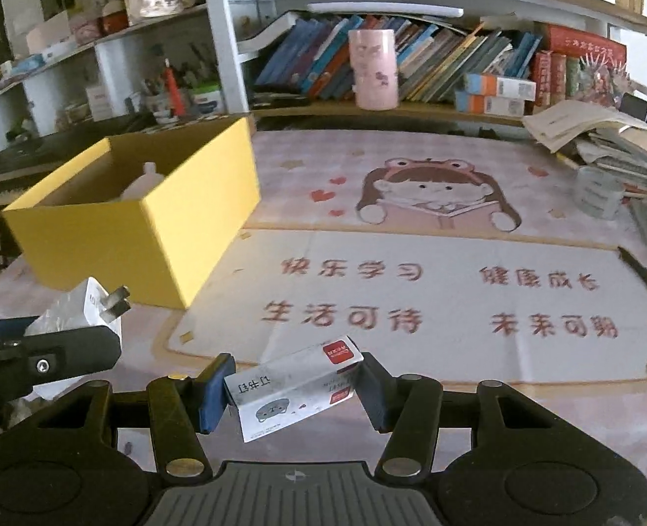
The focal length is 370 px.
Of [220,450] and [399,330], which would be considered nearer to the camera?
[220,450]

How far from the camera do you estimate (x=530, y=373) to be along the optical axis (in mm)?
243

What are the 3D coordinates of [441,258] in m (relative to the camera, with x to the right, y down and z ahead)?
(0.120, -0.005, 0.359)

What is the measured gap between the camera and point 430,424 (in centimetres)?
7.1

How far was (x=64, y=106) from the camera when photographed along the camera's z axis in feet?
3.205

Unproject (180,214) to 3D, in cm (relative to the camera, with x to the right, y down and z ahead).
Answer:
(-12.3, -4.3, 30.0)

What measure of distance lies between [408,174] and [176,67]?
2.722 feet

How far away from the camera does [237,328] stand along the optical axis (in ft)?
0.999

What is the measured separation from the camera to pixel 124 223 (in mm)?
267

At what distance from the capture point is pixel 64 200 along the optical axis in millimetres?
394

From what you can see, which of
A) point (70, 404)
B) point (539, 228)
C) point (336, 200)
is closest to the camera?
point (70, 404)

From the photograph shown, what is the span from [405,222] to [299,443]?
277mm

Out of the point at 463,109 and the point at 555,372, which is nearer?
the point at 555,372

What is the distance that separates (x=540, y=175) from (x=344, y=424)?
50.2cm

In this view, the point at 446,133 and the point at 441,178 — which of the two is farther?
the point at 446,133

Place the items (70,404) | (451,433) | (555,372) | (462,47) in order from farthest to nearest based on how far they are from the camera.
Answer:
(462,47) > (555,372) > (451,433) > (70,404)

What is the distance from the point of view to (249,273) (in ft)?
1.186

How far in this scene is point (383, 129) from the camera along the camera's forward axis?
2.439 ft

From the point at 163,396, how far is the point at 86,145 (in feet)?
2.952

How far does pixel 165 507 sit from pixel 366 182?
492 mm

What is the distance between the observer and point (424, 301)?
0.314 metres

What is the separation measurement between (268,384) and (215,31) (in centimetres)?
74.5

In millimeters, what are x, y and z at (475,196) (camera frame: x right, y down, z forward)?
(204, -89, 459)
